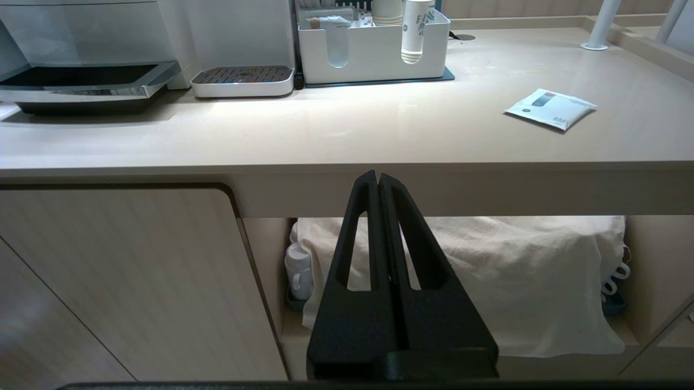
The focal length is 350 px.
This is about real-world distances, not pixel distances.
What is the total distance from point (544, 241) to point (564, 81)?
12.84 inches

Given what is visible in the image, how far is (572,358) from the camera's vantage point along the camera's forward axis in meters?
0.808

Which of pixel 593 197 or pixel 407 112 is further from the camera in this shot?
pixel 407 112

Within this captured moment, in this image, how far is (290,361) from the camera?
0.862m

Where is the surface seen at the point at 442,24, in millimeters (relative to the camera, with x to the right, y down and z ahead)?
(175, -318, 639)

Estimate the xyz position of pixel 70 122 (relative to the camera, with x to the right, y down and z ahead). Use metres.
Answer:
(-0.474, -0.133, 0.607)

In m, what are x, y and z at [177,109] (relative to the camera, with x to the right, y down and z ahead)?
(-0.301, -0.161, 0.631)

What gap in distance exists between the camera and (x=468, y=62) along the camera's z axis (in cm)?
77.6

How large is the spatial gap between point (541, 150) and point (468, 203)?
12.0cm

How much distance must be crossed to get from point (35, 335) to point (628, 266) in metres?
1.348

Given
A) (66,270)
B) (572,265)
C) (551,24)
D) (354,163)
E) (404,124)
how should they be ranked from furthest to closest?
(551,24) > (572,265) > (66,270) > (404,124) > (354,163)

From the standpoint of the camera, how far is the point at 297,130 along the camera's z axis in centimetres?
55.2

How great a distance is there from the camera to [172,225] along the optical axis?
546mm

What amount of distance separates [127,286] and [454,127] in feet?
2.127

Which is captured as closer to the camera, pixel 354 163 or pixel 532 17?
pixel 354 163

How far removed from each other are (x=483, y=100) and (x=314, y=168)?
0.342 m

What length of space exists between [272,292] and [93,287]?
0.335m

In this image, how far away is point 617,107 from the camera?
57.9 centimetres

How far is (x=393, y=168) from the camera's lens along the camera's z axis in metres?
0.477

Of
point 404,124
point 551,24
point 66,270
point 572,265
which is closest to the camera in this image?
point 404,124

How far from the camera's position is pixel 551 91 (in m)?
0.637

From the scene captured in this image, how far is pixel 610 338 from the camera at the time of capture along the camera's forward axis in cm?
77.1

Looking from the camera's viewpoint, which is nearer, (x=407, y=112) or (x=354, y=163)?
(x=354, y=163)
